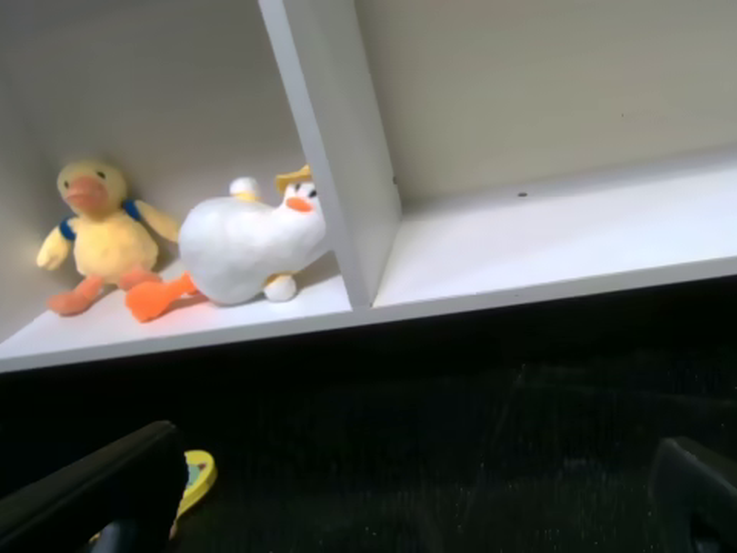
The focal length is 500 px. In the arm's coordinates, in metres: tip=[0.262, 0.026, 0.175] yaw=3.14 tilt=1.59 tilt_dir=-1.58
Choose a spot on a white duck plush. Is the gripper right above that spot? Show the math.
White duck plush: pixel (251, 243)
Where the gripper would land: below the picture
Gap right in the picture ≈ -0.128 m
Gap up in the picture ≈ 0.233 m
Picture right, in the arm's axes = (cos(yaw), sin(yaw)) = (cos(3.14), sin(3.14)) = (-1.000, 0.002)
Picture up, in the arm's axes = (-sin(yaw), cos(yaw)) = (-0.002, -1.000)
Move = gap right × picture right + gap up × picture up = -0.128 × (-1.000, 0.002) + 0.233 × (-0.002, -1.000) = (0.128, -0.233) m
Goal = tip + move = (0.262, 0.026) + (0.128, -0.233) = (0.390, -0.207) m
Length of the move = √(0.128² + (-0.233)²) = 0.266 m
Lined up (within 0.02 m)? 0.266 ≥ 0.02, so no
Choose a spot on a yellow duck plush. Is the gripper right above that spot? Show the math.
Yellow duck plush: pixel (105, 235)
Where the gripper would land: below the picture
Gap right in the picture ≈ -0.288 m
Gap up in the picture ≈ 0.316 m
Picture right, in the arm's axes = (cos(yaw), sin(yaw)) = (cos(3.14), sin(3.14)) = (-1.000, 0.002)
Picture up, in the arm's axes = (-sin(yaw), cos(yaw)) = (-0.002, -1.000)
Move = gap right × picture right + gap up × picture up = -0.288 × (-1.000, 0.002) + 0.316 × (-0.002, -1.000) = (0.287, -0.317) m
Goal = tip + move = (0.262, 0.026) + (0.287, -0.317) = (0.549, -0.291) m
Length of the move = √(0.287² + (-0.317)²) = 0.428 m
Lined up (within 0.02 m)? 0.428 ≥ 0.02, so no
